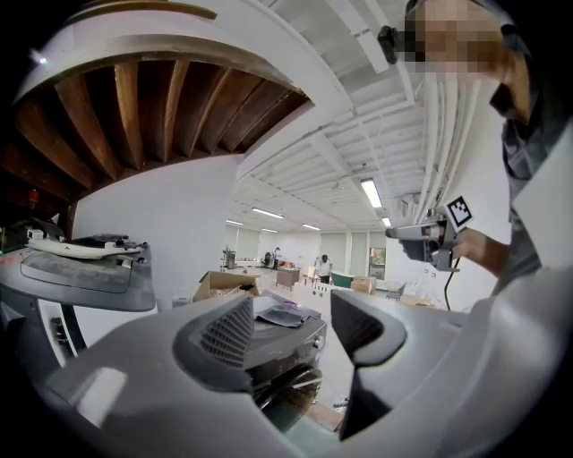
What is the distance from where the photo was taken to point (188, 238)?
51.15 inches

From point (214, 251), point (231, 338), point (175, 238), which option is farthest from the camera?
point (214, 251)

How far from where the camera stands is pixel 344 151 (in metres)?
1.663

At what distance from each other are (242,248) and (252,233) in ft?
2.740

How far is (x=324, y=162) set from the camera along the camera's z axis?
194.5 cm

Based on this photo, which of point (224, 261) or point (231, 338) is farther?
point (224, 261)

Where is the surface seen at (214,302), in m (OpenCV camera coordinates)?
(-0.053, 0.054, 0.082)

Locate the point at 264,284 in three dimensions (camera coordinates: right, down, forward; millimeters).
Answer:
(-879, 2069, 4700)

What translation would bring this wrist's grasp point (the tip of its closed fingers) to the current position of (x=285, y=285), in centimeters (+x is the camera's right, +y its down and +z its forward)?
(-12.9, 202.3, 448.4)

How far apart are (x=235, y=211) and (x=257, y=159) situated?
3145 millimetres

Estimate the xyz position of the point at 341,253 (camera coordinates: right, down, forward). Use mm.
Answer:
(2280, 1116, 5544)

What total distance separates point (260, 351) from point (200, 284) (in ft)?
3.323

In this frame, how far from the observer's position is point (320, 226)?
5553 mm

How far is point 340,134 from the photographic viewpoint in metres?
1.388

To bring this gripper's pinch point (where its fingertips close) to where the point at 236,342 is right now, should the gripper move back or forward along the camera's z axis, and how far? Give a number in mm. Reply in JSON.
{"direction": "back", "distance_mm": 29}

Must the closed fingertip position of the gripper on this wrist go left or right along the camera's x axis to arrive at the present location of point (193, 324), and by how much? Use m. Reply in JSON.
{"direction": "left", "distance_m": 0.060}

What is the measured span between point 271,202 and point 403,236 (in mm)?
3757

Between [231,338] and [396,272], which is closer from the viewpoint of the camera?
[231,338]

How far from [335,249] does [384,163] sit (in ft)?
14.979

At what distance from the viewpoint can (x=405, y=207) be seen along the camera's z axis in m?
2.480

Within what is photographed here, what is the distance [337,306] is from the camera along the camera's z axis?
0.320 feet

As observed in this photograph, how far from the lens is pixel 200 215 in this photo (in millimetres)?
1402

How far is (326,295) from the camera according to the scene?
2892mm

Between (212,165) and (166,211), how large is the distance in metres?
0.772

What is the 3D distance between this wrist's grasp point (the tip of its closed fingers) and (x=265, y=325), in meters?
0.620

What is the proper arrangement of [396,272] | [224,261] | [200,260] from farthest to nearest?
[224,261]
[396,272]
[200,260]

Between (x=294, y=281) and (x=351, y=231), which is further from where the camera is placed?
(x=351, y=231)
